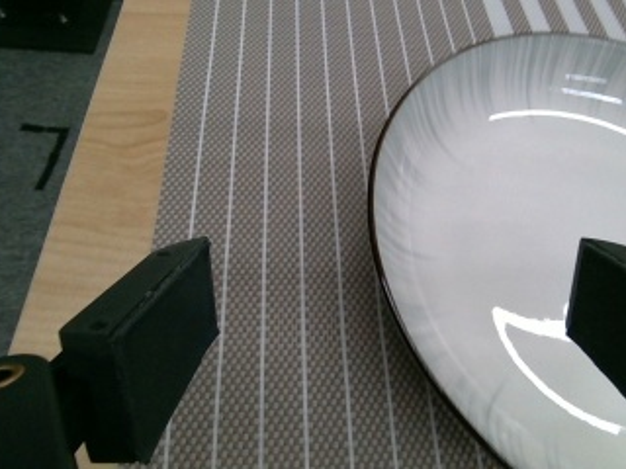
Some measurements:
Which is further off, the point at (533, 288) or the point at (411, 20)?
the point at (411, 20)
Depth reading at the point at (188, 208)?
approximately 0.157 m
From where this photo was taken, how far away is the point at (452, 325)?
approximately 0.133 m
